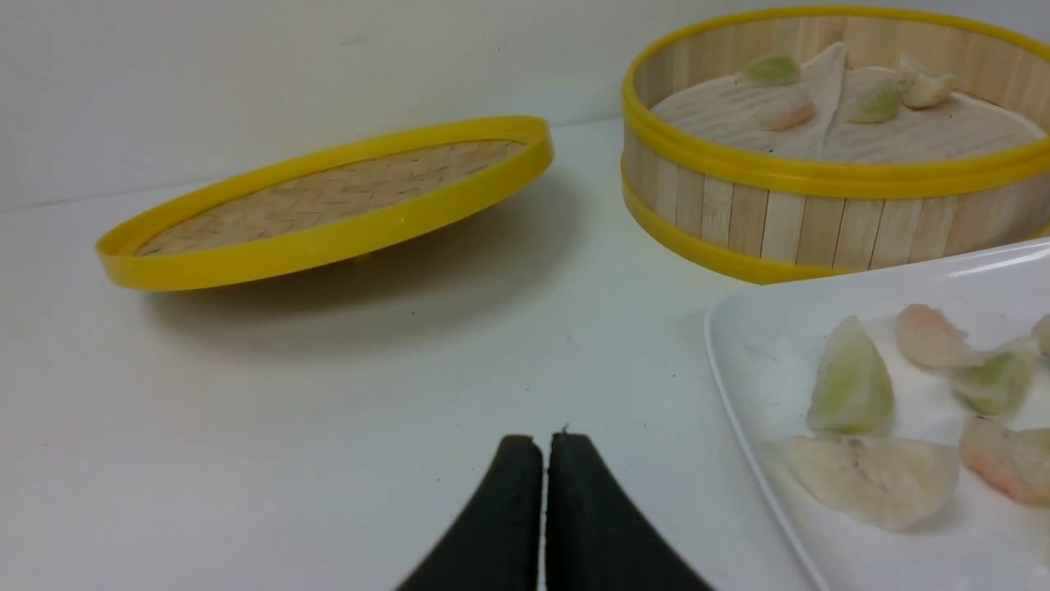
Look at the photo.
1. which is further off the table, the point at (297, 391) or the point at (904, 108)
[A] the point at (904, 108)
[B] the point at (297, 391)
[A] the point at (904, 108)
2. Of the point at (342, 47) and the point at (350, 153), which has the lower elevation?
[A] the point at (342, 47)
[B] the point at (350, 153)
[B] the point at (350, 153)
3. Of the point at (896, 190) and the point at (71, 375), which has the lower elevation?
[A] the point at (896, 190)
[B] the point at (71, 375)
[B] the point at (71, 375)
